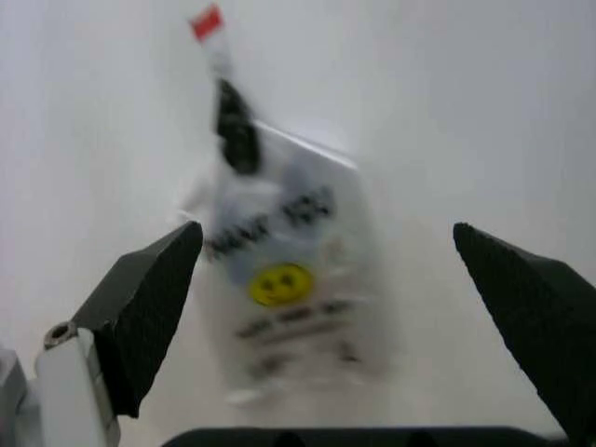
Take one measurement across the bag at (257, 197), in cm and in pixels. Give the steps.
Physical size ≈ 31.0 cm
Opposite edges: (180, 212), (359, 179)
Apparent size = √((359 − 180)² + (212 − 179)²) = 182 px
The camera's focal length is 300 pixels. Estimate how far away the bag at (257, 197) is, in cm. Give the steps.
Depth = focal length × physical size / apparent size = 300 × 31.0 / 182 = 51.1 cm
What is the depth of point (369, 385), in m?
0.538
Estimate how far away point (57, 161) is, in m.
0.601
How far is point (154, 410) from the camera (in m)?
0.697
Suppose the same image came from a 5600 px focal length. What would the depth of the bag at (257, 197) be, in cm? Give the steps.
Depth = focal length × physical size / apparent size = 5600 × 31.0 / 182 = 953.8 cm
